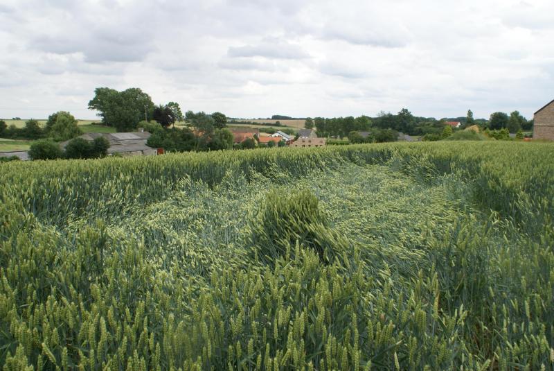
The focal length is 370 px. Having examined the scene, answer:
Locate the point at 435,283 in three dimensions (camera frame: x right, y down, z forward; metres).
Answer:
(0.94, 0.58, 2.18)

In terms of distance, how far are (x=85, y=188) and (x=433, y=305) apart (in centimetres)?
568

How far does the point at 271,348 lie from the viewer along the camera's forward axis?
1.79 meters

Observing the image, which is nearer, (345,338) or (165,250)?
(345,338)

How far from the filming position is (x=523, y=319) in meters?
2.06

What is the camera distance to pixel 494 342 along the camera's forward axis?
222 centimetres

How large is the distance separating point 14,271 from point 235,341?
1.64 meters

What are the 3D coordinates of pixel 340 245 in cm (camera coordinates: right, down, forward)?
(59, 56, 345)

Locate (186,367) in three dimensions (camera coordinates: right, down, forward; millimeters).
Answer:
(-356, 718, 1450)

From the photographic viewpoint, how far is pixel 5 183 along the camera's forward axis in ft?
18.4

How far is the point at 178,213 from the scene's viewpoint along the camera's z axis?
5.23m

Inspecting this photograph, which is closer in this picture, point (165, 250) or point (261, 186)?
point (165, 250)

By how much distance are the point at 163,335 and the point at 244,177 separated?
239 inches

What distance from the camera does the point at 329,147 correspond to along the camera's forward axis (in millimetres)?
12836

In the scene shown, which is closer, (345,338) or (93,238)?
(345,338)

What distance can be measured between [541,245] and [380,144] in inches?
494

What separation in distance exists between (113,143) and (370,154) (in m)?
67.5

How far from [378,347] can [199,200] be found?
4720 mm

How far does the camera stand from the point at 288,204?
13.9 feet

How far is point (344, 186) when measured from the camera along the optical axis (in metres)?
6.97

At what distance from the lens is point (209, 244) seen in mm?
3910

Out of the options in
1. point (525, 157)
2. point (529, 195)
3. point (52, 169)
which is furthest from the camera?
point (525, 157)

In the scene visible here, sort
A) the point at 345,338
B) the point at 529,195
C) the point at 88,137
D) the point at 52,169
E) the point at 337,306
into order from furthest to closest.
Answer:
1. the point at 88,137
2. the point at 52,169
3. the point at 529,195
4. the point at 337,306
5. the point at 345,338
